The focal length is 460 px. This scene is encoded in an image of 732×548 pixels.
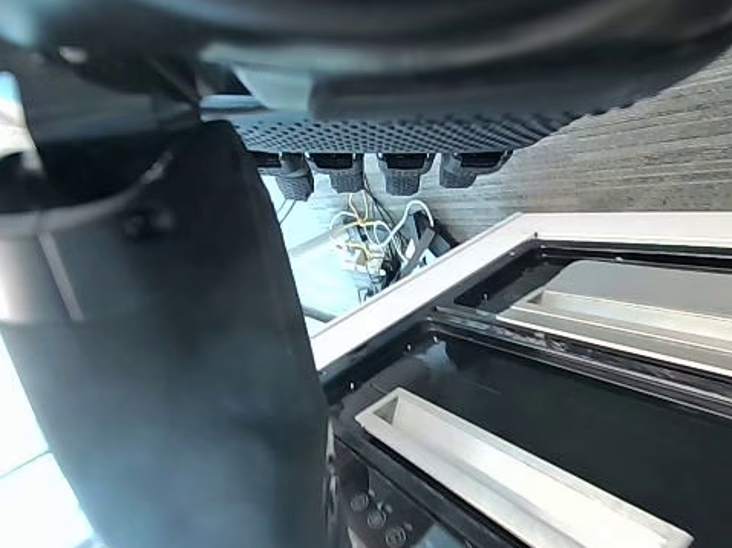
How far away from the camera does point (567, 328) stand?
51.8 cm

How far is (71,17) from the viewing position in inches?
1.77

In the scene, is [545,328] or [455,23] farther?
[545,328]

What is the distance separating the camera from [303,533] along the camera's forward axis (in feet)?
0.236

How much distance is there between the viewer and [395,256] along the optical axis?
1.204m

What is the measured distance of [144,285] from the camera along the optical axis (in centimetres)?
5.2

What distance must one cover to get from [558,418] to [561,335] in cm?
12.2

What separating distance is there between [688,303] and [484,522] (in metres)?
0.330

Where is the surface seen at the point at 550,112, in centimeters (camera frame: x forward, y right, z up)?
(6.0, 2.4, 2.1)

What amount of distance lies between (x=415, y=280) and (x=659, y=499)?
1.691ft

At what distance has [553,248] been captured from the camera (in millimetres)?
731

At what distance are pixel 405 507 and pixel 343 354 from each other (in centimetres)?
30.1

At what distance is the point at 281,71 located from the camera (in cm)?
5.2

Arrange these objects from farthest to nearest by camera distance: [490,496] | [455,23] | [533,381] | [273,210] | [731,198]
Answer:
[731,198]
[533,381]
[490,496]
[273,210]
[455,23]

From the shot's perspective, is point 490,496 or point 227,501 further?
point 490,496

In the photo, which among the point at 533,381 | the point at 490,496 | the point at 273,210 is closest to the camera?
the point at 273,210

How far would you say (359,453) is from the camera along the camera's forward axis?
436mm

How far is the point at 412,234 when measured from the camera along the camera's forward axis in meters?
1.095

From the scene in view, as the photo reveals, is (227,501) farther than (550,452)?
No

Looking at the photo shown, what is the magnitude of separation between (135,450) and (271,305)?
0.081 feet

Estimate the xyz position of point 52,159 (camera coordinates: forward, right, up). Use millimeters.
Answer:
(53, -36, 13)

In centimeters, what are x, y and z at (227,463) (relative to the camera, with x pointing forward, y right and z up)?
(6.2, -1.9, -2.6)

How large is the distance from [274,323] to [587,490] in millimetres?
345
